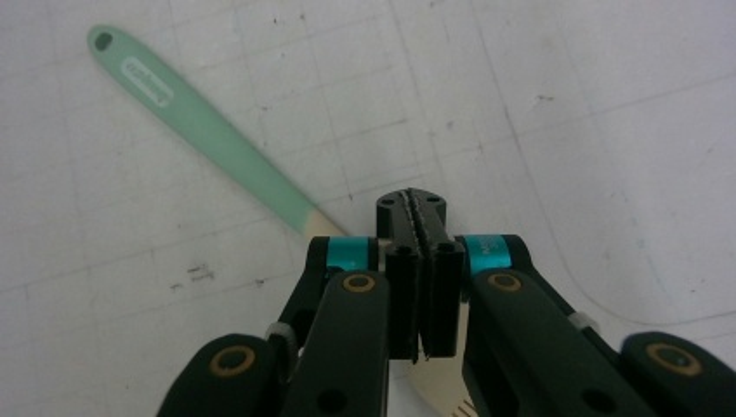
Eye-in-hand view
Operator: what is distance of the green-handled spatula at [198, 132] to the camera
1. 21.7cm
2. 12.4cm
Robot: 2
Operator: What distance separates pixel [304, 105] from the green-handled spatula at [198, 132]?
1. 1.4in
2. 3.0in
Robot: 1
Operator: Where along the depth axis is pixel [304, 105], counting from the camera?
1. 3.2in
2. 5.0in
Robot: 2
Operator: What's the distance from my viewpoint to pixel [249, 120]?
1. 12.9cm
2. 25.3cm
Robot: 1
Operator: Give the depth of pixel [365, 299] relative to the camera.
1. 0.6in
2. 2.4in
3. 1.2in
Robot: 2
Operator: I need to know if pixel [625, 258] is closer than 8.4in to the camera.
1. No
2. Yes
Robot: 2
